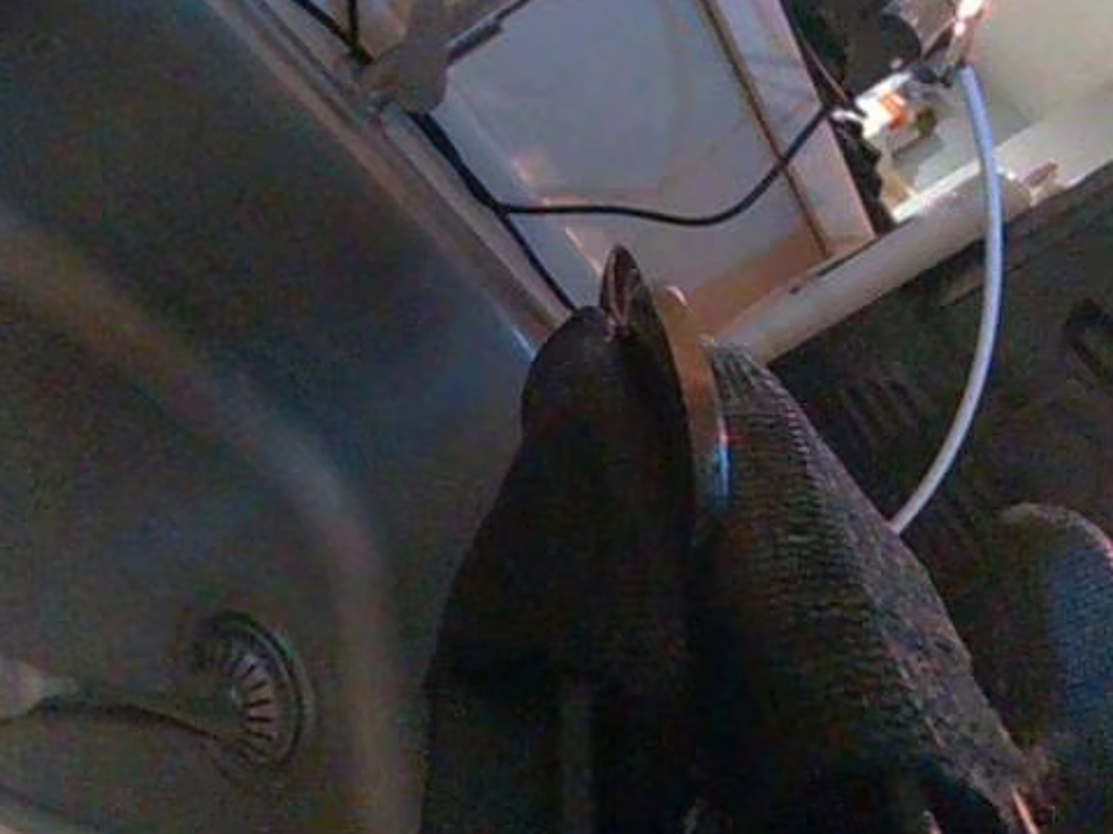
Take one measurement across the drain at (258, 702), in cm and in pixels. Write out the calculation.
True size ≈ 8.1 cm
Edges: (236, 612), (274, 765)
Apparent size = √((274 - 236)² + (765 - 612)²) = 158 px
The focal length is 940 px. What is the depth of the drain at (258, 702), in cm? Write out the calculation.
Depth = focal length · true size / apparent size = 940 · 8.1 / 158 = 48.2 cm
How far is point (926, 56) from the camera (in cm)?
36.3
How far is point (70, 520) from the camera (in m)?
0.439
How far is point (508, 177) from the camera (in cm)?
65.5
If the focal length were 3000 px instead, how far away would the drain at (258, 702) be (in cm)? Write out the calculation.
Depth = focal length · true size / apparent size = 3000 · 8.1 / 158 = 153.8 cm
